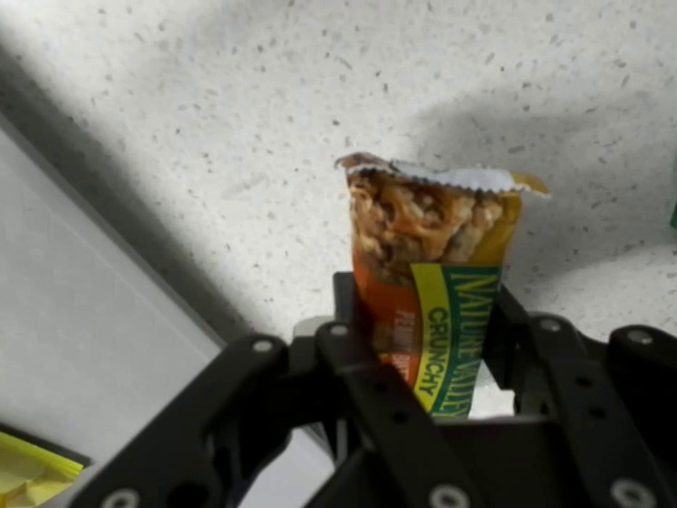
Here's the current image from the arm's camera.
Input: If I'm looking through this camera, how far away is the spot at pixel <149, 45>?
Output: Estimated at 151 millimetres.
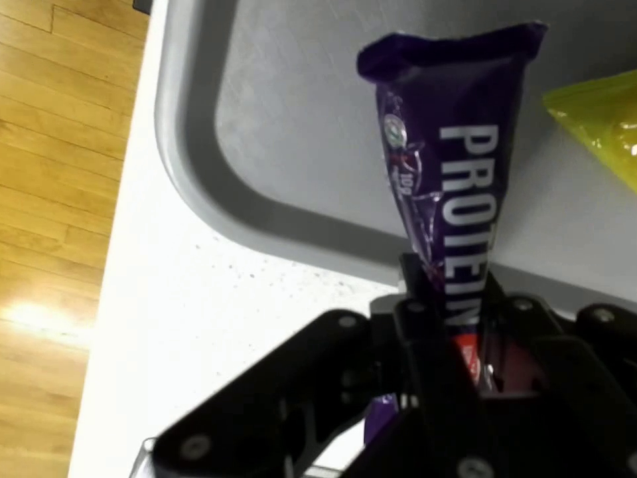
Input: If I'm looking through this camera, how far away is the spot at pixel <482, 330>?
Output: Estimated at 139 millimetres.
